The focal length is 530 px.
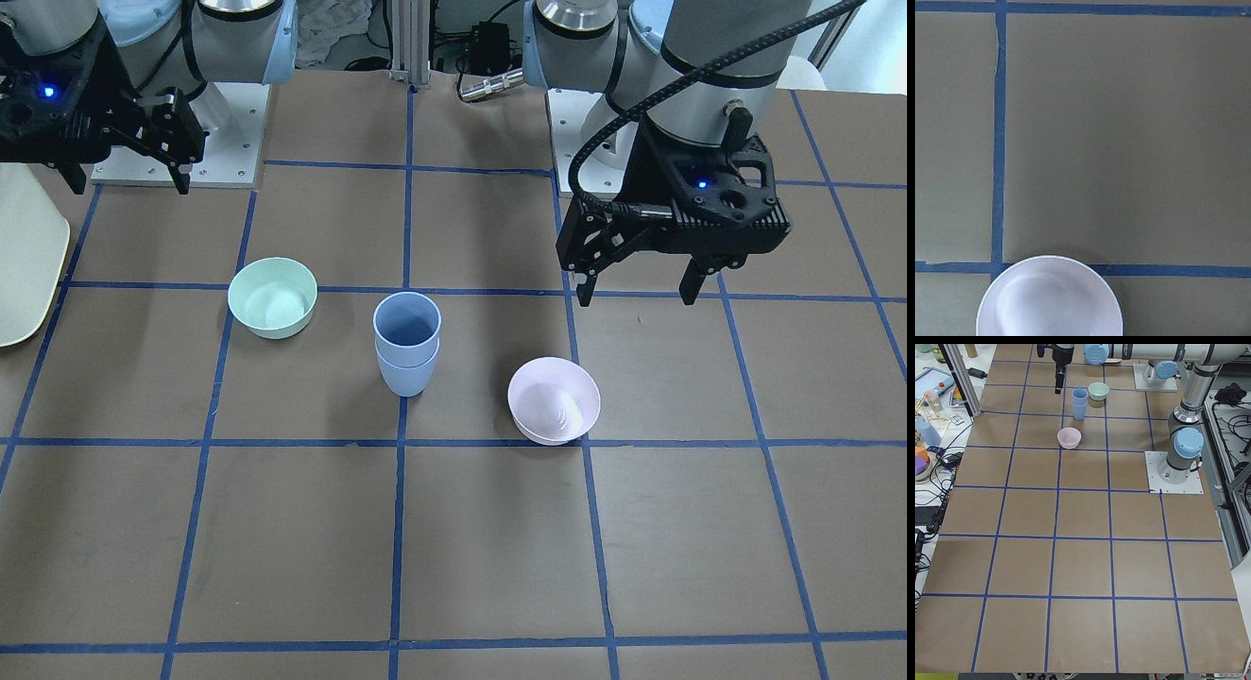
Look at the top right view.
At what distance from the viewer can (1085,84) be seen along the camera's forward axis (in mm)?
489

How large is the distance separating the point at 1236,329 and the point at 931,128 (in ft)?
1.080

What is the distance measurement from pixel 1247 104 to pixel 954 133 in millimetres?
268

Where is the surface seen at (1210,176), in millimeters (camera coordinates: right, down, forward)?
(114, 8, 494)

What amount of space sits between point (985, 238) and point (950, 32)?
19.2cm

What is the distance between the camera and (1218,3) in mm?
509

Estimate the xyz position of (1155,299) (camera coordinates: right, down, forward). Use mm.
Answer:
(64, 118, 479)

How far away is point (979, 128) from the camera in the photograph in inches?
18.66

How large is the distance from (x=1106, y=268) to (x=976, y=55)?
0.226 metres

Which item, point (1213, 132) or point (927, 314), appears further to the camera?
point (1213, 132)

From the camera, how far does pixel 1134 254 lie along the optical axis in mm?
480

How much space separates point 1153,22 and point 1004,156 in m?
0.184

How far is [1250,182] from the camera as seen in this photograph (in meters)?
0.498

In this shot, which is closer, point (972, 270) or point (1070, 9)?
point (972, 270)

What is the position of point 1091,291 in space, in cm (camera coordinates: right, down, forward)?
(0.7, 10.6, 45.1)

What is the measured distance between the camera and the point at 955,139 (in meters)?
0.471

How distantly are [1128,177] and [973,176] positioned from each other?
0.463 feet

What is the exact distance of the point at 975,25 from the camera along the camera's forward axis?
0.482 metres

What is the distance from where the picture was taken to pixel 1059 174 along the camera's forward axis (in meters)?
0.479

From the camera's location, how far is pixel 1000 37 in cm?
48.4
